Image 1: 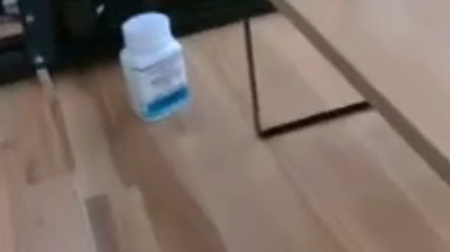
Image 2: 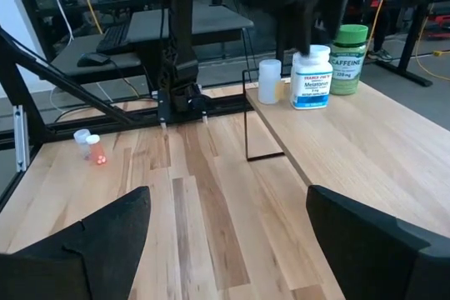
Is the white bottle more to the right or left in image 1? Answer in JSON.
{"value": "left"}
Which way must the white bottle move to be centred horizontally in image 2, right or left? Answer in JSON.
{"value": "left"}
